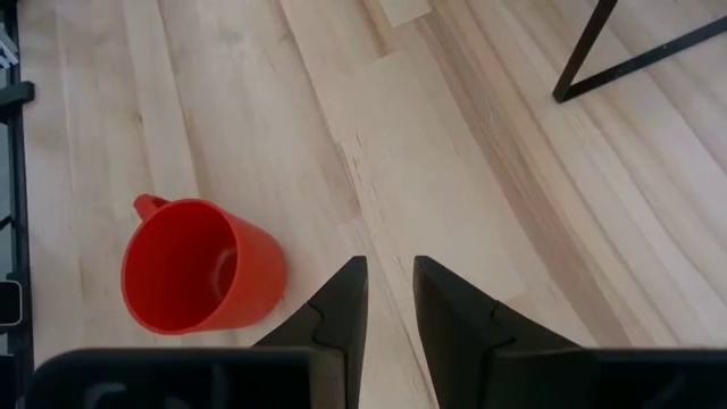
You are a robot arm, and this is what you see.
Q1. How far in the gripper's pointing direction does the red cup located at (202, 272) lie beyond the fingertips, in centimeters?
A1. Approx. 17.0 cm.

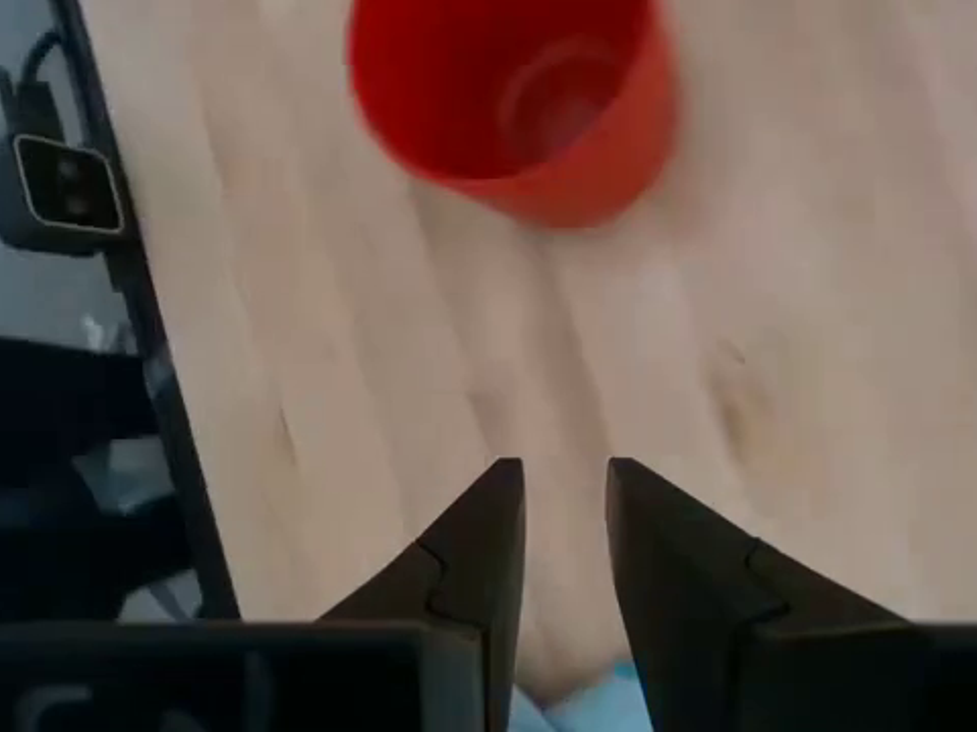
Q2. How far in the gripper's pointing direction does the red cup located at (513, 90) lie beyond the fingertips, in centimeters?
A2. Approx. 18.1 cm.

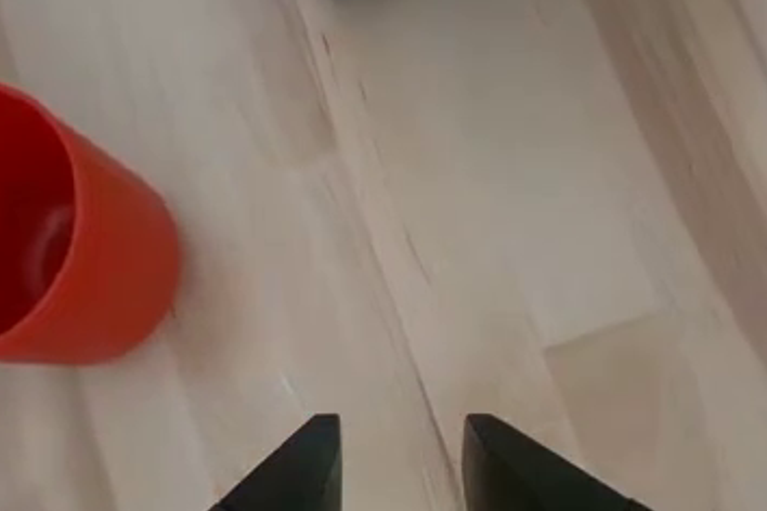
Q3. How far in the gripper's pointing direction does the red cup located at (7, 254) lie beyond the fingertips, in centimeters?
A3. Approx. 17.8 cm.

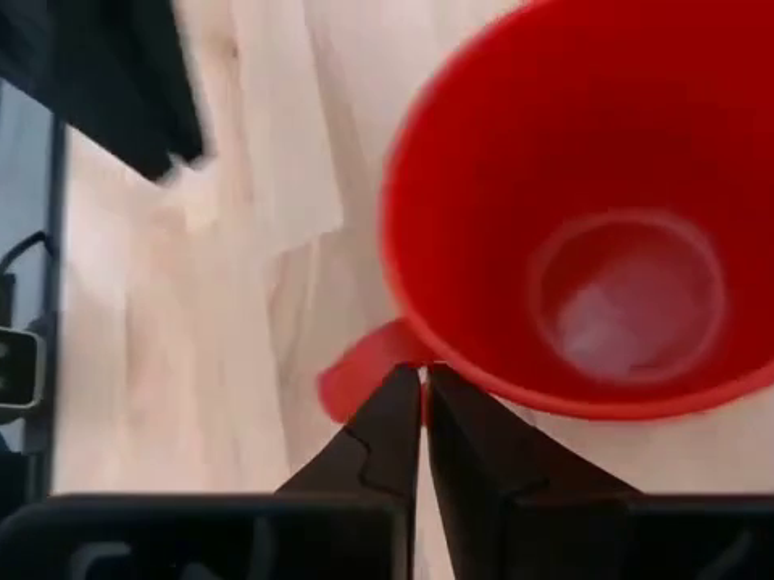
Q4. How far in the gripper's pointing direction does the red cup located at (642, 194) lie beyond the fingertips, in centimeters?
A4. Approx. 5.0 cm.

